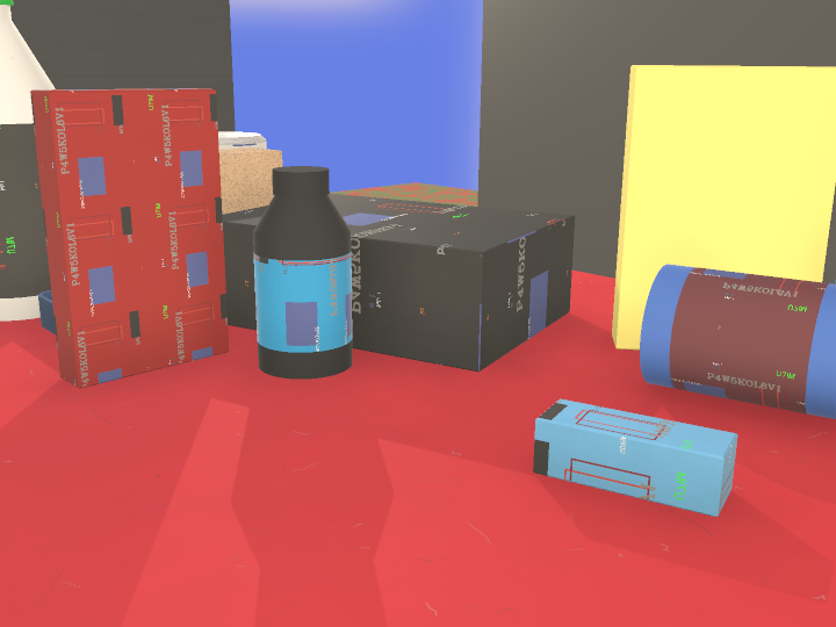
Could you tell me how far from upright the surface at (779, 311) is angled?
43°
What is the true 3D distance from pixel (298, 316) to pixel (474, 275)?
3.8 inches
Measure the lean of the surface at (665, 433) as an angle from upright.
90°
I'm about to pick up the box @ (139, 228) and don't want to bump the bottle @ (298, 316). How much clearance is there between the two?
1.0 inches
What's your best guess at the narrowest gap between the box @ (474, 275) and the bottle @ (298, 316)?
0.4 inches
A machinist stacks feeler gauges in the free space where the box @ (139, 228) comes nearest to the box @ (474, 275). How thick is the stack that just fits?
1.4 inches
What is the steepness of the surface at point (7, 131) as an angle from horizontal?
90°
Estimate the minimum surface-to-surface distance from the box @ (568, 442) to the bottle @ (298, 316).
5.6 inches
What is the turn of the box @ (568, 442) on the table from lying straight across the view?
30°
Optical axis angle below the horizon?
15°
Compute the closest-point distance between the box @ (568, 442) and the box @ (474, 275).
4.1 inches
